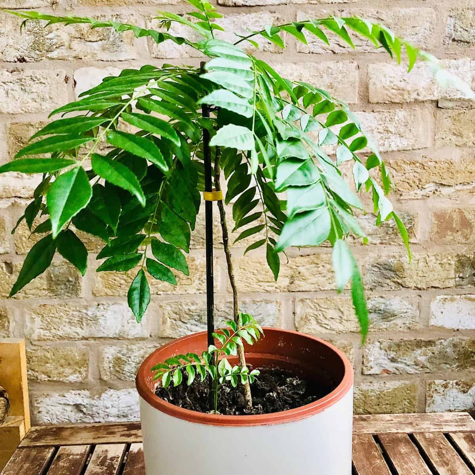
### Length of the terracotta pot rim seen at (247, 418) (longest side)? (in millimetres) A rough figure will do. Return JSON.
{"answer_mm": 241}

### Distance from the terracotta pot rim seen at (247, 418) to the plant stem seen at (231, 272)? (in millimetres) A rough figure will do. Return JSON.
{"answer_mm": 201}

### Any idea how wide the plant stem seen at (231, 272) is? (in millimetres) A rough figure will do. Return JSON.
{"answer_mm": 8}

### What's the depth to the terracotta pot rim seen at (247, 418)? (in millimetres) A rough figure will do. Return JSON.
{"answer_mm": 875}

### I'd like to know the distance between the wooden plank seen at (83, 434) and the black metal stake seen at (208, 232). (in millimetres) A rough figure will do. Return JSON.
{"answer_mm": 511}

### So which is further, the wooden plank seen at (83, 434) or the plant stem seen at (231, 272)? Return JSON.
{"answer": "wooden plank"}

